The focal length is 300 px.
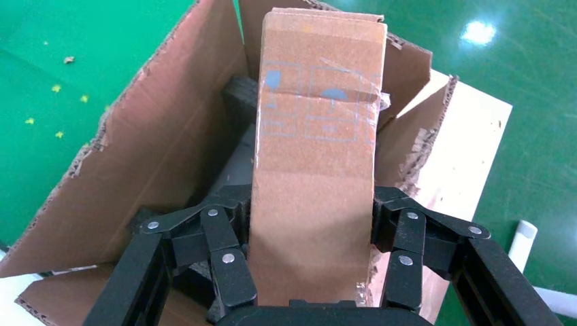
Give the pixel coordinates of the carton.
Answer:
(163, 150)

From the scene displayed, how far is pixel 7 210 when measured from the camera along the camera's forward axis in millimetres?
468

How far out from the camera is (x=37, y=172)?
479mm

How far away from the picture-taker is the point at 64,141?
49.0 centimetres

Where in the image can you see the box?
[316, 156]

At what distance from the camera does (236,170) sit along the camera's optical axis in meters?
0.54

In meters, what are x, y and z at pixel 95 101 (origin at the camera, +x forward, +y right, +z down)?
(0.502, -0.333, -0.111)

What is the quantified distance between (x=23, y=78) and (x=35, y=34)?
84 mm

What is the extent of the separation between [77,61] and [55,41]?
5.7 centimetres

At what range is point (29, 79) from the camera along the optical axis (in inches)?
19.93

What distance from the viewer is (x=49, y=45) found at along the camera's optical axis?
0.52 meters

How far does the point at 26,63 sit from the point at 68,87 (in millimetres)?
89

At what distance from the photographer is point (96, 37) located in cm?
52.1

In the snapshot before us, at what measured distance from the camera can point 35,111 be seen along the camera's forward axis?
0.50 m

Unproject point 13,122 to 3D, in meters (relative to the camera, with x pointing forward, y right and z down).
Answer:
(0.492, -0.464, -0.073)

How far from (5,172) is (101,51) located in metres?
0.25
